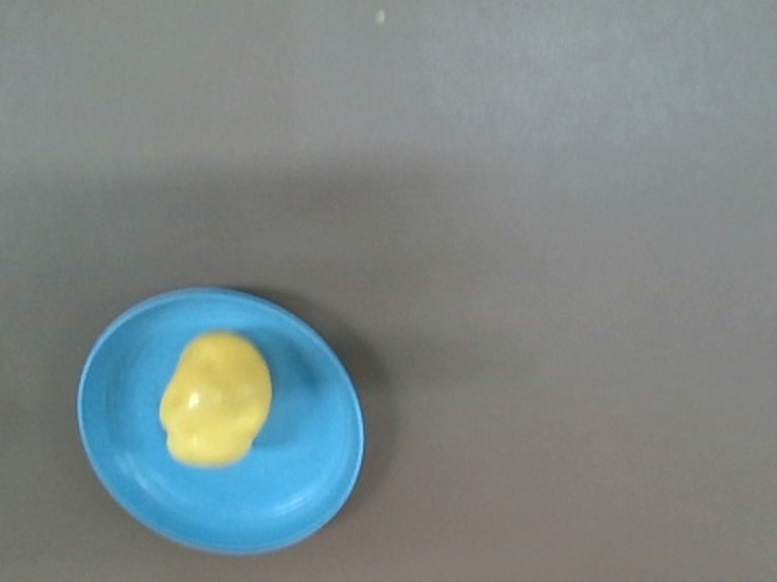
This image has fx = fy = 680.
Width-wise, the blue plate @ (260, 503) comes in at 19.8 cm.
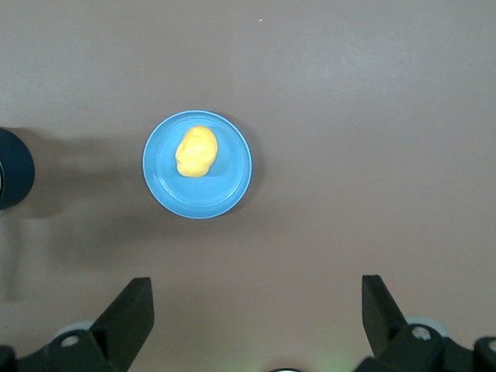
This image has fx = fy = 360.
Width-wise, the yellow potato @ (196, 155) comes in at 6.4 cm.
